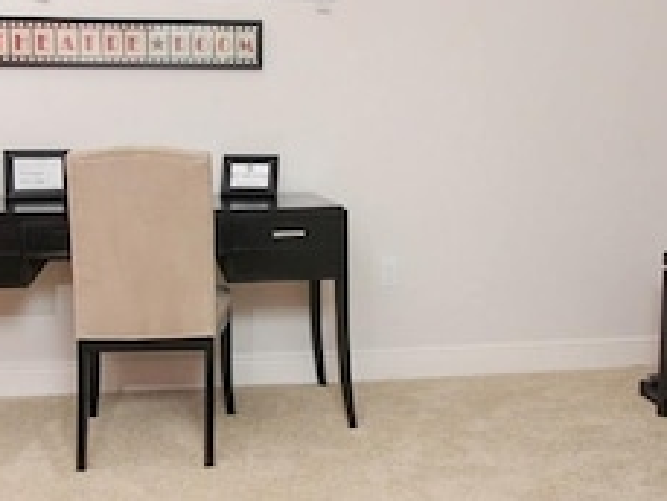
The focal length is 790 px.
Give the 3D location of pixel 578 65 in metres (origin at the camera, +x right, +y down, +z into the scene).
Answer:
(1.01, -0.77, 3.26)

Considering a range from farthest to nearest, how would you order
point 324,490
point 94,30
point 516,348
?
point 516,348
point 94,30
point 324,490

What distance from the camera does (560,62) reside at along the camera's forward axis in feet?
10.6

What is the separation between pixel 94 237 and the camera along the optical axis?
2277 mm

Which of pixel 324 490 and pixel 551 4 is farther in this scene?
pixel 551 4

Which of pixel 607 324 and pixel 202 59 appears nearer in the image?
pixel 202 59

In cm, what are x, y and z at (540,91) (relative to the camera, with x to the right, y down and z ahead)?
(84, -66, 325)

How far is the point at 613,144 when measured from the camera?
3.35 meters

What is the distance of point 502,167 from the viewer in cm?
327

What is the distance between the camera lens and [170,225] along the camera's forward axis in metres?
2.28

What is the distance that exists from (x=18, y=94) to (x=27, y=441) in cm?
123

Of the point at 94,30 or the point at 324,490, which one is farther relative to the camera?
the point at 94,30

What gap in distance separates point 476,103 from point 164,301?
1565 millimetres

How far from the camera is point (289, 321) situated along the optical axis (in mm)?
3158

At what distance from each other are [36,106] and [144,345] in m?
1.07

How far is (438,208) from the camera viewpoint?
324cm

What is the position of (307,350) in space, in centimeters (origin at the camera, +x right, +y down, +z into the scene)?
(-11, 39, 319)

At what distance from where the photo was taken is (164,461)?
2.46m

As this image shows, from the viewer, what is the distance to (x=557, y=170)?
3323 mm

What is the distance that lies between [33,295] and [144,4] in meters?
1.17

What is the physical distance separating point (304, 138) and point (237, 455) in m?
1.23

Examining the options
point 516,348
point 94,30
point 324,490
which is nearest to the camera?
point 324,490

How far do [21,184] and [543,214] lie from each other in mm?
2075
